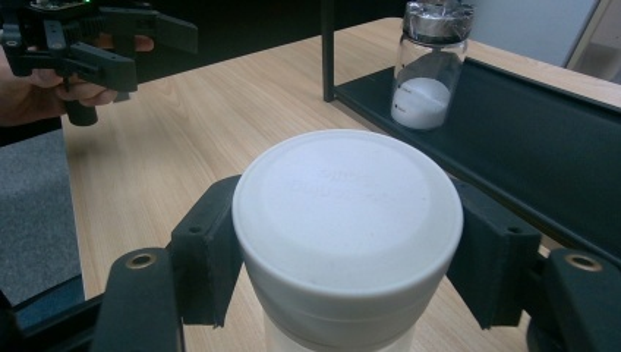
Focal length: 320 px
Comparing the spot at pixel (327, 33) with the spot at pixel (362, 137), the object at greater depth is the spot at pixel (327, 33).
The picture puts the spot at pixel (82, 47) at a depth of twenty-five centimetres.
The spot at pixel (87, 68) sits twenty-four centimetres from the camera.
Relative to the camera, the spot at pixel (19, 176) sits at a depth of one hundred thirty-six centimetres.
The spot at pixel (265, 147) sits thirty-six centimetres from the camera.
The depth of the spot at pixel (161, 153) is thirty-six centimetres.
